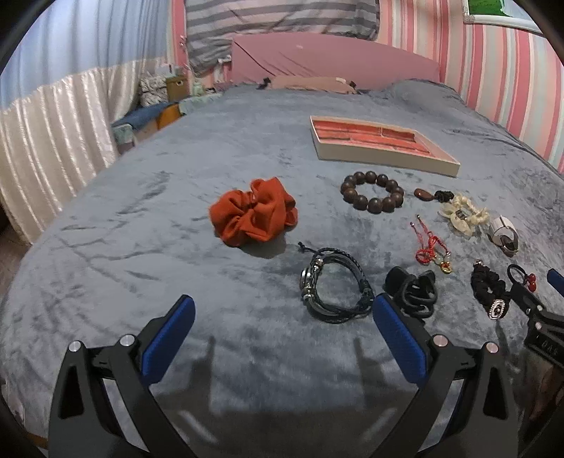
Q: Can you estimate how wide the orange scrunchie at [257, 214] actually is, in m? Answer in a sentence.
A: To grasp the orange scrunchie at [257, 214], the gripper must open about 0.084 m.
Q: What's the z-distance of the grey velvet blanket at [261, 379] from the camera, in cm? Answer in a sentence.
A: Seen from the camera, the grey velvet blanket at [261, 379] lies at a depth of 12.2 cm.
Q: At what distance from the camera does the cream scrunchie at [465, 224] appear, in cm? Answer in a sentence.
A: In this image, the depth of the cream scrunchie at [465, 224] is roughly 21.8 cm.
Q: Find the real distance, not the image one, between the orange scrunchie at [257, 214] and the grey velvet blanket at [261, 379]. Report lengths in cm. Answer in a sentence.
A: The distance separating the orange scrunchie at [257, 214] and the grey velvet blanket at [261, 379] is roughly 13.6 cm.
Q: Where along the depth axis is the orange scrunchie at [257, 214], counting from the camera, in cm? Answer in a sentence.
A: The range from the camera to the orange scrunchie at [257, 214] is 19.3 cm.
